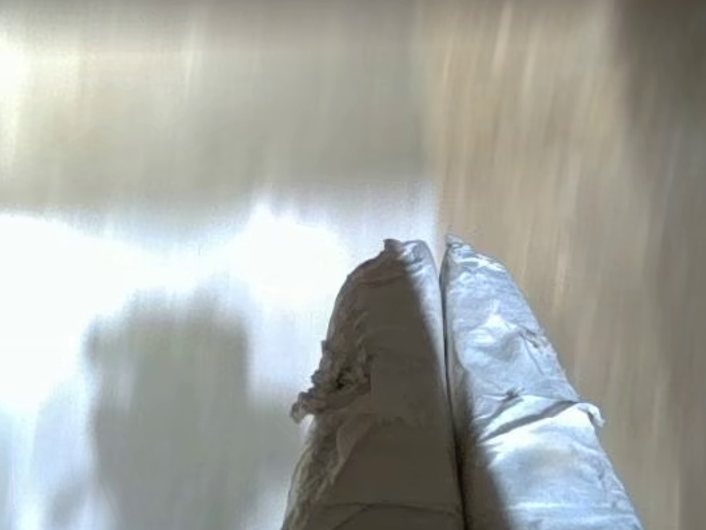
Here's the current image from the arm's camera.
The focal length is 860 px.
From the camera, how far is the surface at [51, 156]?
I'd estimate 52.2 cm.
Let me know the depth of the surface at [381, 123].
Looks like 59.0 cm.
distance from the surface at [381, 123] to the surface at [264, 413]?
Roughly 20.9 cm.
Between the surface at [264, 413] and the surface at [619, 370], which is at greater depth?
the surface at [264, 413]
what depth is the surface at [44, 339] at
Approximately 51.4 cm.
